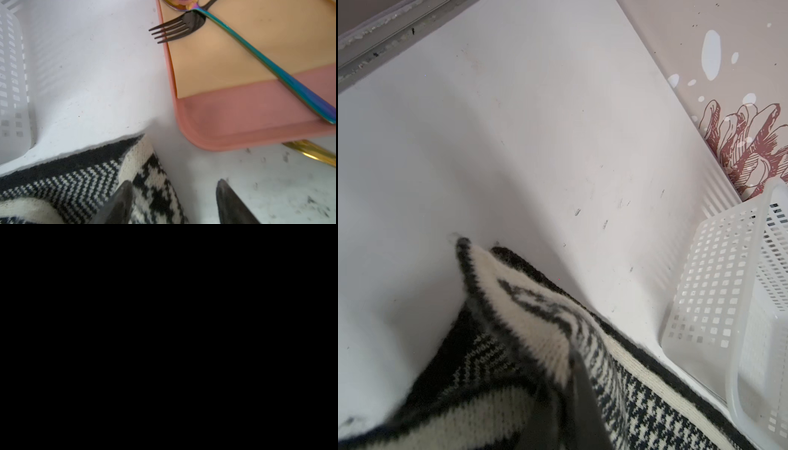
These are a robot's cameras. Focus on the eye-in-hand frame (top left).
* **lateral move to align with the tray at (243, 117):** 2.5 in to the right
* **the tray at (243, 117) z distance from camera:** 5.1 in
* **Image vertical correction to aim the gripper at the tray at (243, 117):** up
